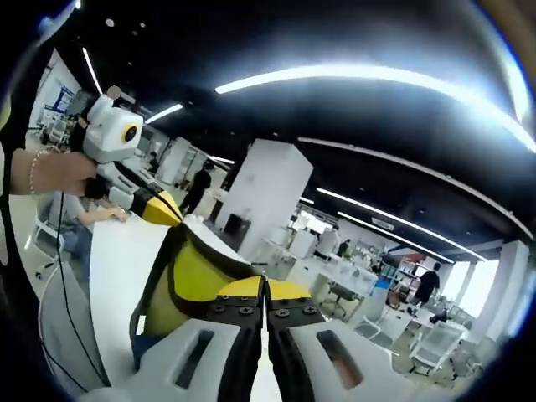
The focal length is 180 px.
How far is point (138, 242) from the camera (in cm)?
80.8
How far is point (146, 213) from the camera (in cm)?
17.6
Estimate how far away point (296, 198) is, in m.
3.852
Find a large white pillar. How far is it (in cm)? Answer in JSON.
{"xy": [272, 177], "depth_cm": 334.1}
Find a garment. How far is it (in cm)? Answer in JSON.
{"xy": [330, 239], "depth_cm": 395.0}
